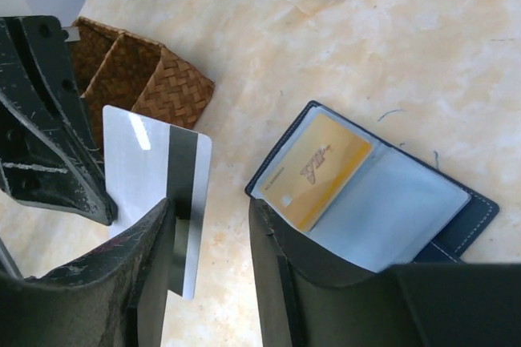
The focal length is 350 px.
<question>Is the card holder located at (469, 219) located at the right of the gripper, in this picture? Yes or no?</question>
<answer>Yes</answer>
<question>Are the gripper fingertips closer than 0.2 metres to the gold credit card? Yes or no?</question>
<answer>Yes</answer>
<question>In the left-right direction, how far is the wicker basket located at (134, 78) from the fingers in meters?</question>
<answer>0.109 metres left, approximately.</answer>
<question>how far forward along the tool axis is the wicker basket relative to the finger tips
(in meters)</question>
<answer>0.285 metres or so.</answer>
<question>For this image, determine the depth of the card holder. (in meters)</question>
<answer>Somewhere near 0.210 metres.</answer>
